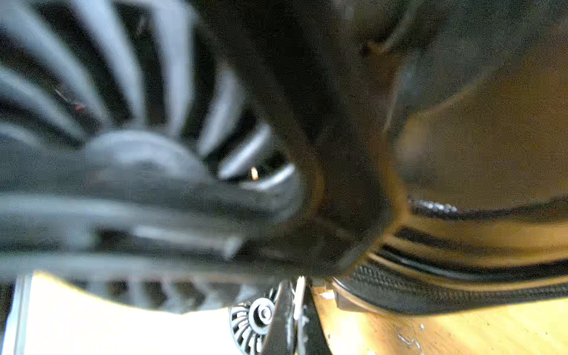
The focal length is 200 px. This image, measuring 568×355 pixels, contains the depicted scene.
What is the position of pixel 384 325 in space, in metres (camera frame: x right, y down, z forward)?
(0.076, 0.105, 0.150)

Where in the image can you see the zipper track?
(431, 292)

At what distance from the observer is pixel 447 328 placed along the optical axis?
0.471 feet

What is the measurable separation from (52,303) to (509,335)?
398 mm

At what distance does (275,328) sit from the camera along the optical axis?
0.069 meters

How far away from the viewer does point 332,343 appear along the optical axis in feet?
0.489

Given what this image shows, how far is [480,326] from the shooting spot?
0.463 ft

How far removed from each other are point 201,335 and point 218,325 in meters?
0.017

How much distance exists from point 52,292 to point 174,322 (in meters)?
0.155

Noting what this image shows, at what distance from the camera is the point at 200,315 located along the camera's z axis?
0.568ft

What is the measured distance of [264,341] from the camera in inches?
2.61

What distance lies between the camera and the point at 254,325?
0.514 ft

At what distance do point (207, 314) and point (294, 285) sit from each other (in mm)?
129

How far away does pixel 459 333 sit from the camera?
0.141m

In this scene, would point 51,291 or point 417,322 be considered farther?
point 51,291

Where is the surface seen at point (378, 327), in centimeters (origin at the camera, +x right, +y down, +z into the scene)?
(7.2, 10.6, 15.0)

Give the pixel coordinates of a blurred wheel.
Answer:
[123, 154]
